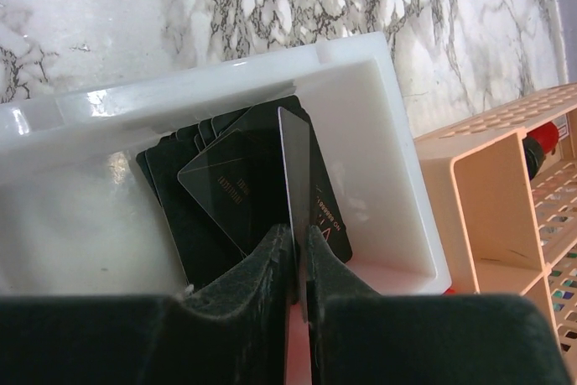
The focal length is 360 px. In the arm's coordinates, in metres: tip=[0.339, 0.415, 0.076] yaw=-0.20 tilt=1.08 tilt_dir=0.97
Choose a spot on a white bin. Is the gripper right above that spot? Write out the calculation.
White bin: at (60, 229)
Where the gripper would land: (242, 228)
Offset right in the image ≈ -0.080 m
Offset up in the image ≈ 0.002 m
Image right, in the arm's axes = (cos(yaw), sin(yaw)) = (cos(-0.20), sin(-0.20)) = (0.980, -0.199)
Image up, in the arm's axes = (-sin(yaw), cos(yaw)) = (0.199, 0.980)
Move = offset right * image right + offset up * image up = -0.080 * (0.980, -0.199) + 0.002 * (0.199, 0.980) = (-0.078, 0.018) m
New position = tip + move = (0.339, 0.415) + (-0.078, 0.018) = (0.261, 0.433) m
Distance to move = sqrt((-0.078)^2 + 0.018^2) = 0.080 m
Lined up (within 0.02 m)? 0.080 >= 0.02, so no
